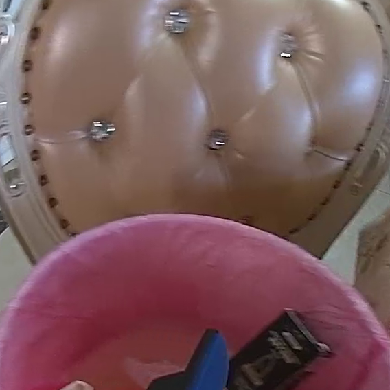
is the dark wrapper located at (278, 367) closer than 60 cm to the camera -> yes
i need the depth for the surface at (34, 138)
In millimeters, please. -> It's about 414 mm away.
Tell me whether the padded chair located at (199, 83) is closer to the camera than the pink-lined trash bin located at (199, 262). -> no
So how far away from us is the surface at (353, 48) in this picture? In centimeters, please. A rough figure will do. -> It's about 45 cm away.
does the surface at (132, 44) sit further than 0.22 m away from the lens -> yes
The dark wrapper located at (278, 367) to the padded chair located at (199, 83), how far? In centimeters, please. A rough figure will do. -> Looks like 28 cm.
